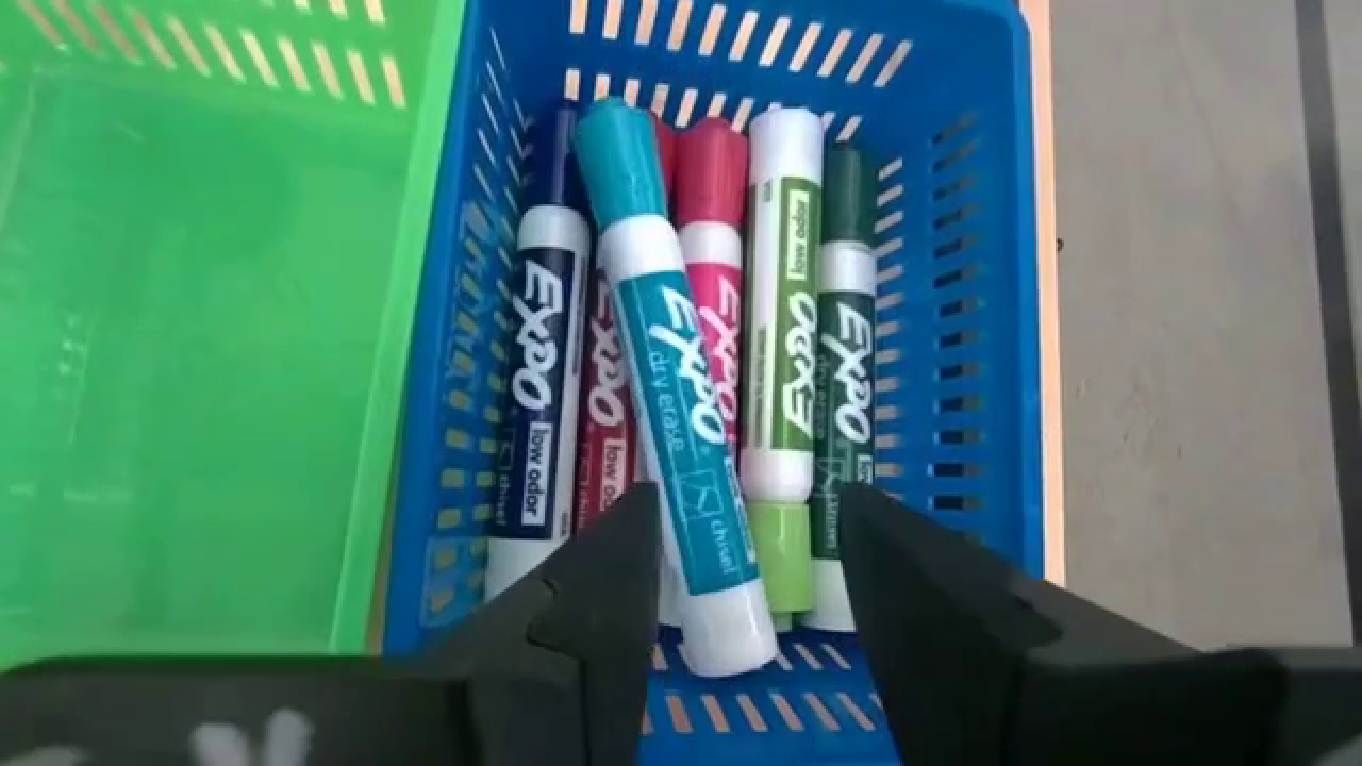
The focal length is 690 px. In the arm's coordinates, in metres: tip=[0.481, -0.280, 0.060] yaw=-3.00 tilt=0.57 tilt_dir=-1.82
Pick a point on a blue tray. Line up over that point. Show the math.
Blue tray: at (984, 298)
Spot straight below the gripper: (703, 502)
Offset right in the image ≈ 0.055 m
Offset up in the image ≈ 0.041 m
Image right, in the arm's axes = (cos(yaw), sin(yaw)) = (cos(-3.00), sin(-3.00)) = (-0.990, -0.141)
Image up, in the arm's axes = (-sin(yaw), cos(yaw)) = (0.141, -0.990)
Move = offset right · image right + offset up · image up = 0.055 · (-0.990, -0.141) + 0.041 · (0.141, -0.990) = (-0.049, -0.048) m
Target = tip + move = (0.481, -0.280) + (-0.049, -0.048) = (0.432, -0.328) m
Distance to move = √((-0.049)² + (-0.048)²) = 0.069 m
Already lined up (within 0.02 m)? 0.069 ≥ 0.02, so no
